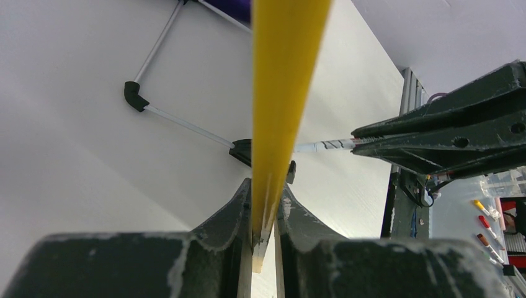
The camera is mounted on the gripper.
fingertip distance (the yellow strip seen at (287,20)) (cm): 11.8
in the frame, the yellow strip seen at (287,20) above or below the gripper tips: above
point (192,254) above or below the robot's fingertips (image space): below
